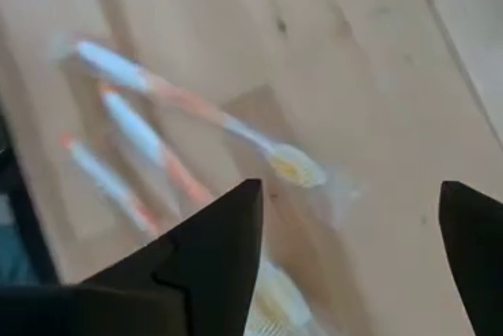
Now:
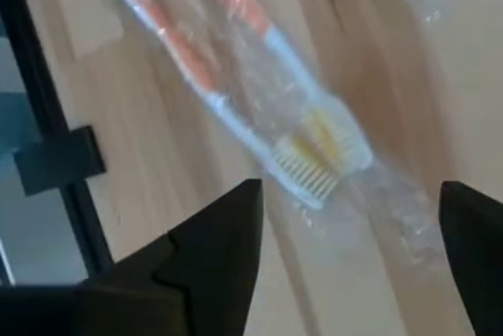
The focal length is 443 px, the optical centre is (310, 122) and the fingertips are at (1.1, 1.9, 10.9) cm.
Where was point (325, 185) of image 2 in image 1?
[278, 335]
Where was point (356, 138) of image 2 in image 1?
[296, 298]
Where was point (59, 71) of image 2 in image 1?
[60, 245]
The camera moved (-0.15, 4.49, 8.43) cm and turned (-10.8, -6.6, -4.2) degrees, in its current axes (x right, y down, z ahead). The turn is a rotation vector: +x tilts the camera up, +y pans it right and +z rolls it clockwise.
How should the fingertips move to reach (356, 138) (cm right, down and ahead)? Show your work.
Same point in image 1: (296, 298)
Lens distortion: small
Without the rotation = (296, 298) rotated by (10.8, 6.6, 4.2) degrees = (337, 208)
Parallax in y = 208 − 138 = 70 px
Pixels from centre = 208 − 122 = 86 px
Depth = (focal length × move down − pixels from centre × move ahead) / parallax = (443 × 4.49 − 86 × 8.43) / 70 = (1989.07 − 724.98) / 70 = 1264.09 / 70 = 18.1 cm
Right of the camera = (x − centre x) × depth / focal length = (356 − 310) × 18.1 / 443 = 1.9 cm
Down from the camera = (y − centre y) × depth / focal length = (138 − 122) × 18.1 / 443 = 0.7 cm
From the fingertips = (right, down, depth) − fingertips = (1.9, 0.7, 18.1) − (1.1, 1.9, 10.9) = (0.8, -1.2, 7.2) cm
Would the fingertips close on that exact spot? no
